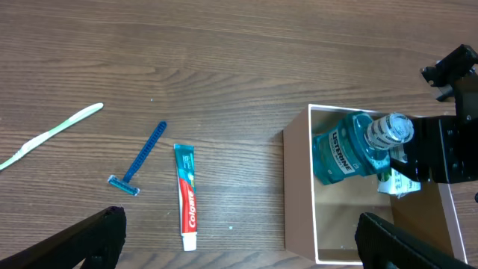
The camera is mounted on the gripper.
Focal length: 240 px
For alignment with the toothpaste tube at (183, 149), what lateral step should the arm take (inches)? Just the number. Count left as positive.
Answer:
3.3
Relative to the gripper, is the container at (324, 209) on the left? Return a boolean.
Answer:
false
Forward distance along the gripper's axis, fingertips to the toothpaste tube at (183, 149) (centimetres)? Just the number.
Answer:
24.0
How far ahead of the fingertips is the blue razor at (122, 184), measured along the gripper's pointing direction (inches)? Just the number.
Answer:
7.9
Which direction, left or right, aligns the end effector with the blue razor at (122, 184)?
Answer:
left
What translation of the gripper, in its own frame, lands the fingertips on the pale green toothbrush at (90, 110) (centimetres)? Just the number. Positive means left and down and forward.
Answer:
22.4, 5.4, 27.0
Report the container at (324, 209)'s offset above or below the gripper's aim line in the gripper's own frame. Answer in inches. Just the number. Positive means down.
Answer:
7.7
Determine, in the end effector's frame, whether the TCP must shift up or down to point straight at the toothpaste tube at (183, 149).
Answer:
down
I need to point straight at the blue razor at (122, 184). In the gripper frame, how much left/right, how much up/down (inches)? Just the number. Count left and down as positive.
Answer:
6.4, 5.4
